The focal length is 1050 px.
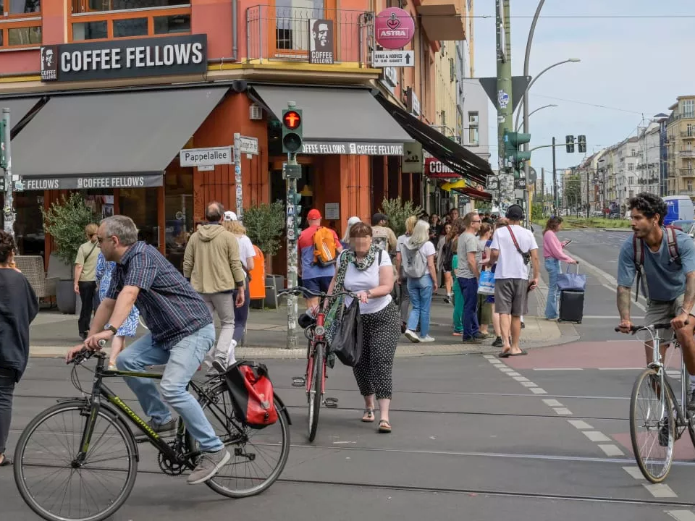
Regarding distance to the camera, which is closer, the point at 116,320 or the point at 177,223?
the point at 116,320

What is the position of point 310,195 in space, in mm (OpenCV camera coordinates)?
(-764, -1354, 21852)

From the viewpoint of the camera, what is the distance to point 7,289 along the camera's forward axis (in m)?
7.05

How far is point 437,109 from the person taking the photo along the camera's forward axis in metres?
42.0

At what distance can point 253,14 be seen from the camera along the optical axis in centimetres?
2064

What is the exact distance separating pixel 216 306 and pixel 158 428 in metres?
5.57

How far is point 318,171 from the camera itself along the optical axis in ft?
71.4

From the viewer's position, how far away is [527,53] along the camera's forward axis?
2630 centimetres

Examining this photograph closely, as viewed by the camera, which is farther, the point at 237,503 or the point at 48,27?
the point at 48,27

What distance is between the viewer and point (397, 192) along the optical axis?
27770 millimetres

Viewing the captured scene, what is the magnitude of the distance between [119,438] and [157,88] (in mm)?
16431

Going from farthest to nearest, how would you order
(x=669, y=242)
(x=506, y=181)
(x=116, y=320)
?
(x=506, y=181), (x=669, y=242), (x=116, y=320)

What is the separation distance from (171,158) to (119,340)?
7.79 m

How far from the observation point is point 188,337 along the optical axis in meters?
5.93

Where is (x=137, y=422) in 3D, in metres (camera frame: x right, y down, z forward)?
(-1.15, 0.89, 5.75)

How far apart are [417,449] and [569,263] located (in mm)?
10722

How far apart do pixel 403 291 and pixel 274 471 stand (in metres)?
9.59

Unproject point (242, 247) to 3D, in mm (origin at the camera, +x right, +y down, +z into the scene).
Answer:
(-1298, -166, 12981)

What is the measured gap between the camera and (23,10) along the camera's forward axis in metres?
22.5

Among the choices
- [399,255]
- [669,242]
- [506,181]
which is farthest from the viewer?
[506,181]

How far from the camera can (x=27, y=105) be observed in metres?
21.9

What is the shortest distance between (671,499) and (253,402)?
2.47m

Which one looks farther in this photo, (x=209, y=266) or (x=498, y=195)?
(x=498, y=195)
